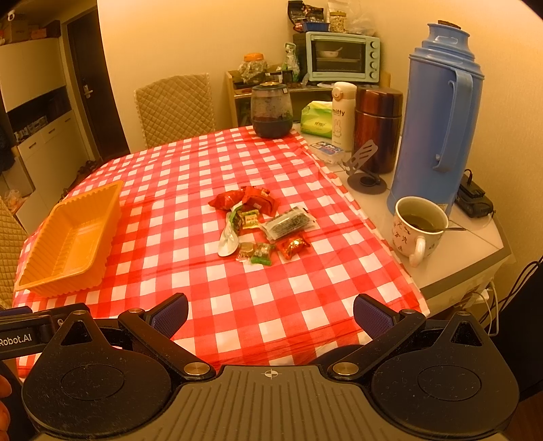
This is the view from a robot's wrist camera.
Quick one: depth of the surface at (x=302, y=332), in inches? 11.4 in
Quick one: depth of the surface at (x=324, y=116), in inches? 27.7 in
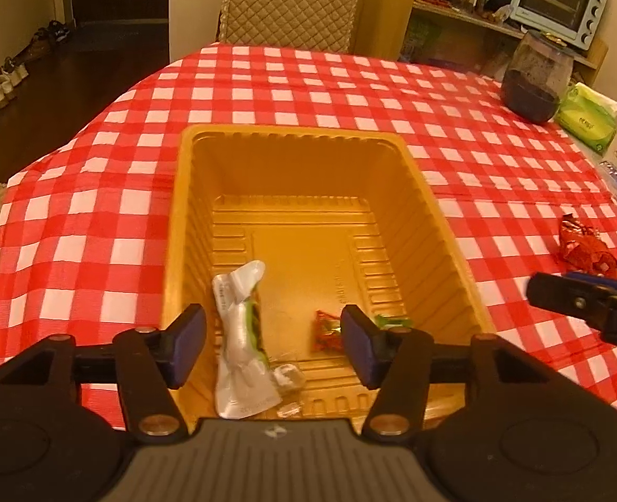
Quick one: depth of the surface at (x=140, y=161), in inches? 15.0 in
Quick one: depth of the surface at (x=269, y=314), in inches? 11.9 in
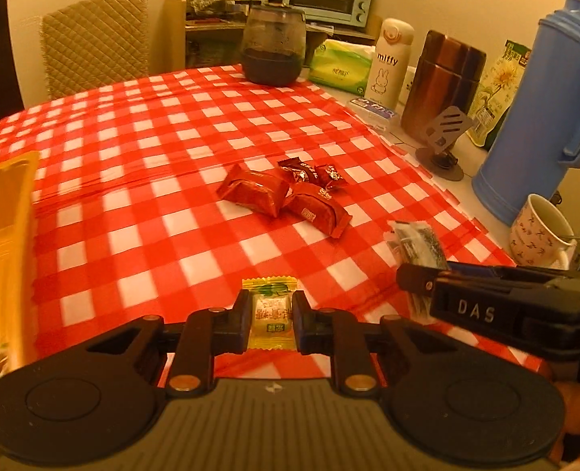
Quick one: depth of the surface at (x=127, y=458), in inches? 1.4 in
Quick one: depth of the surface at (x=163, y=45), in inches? 41.3 in
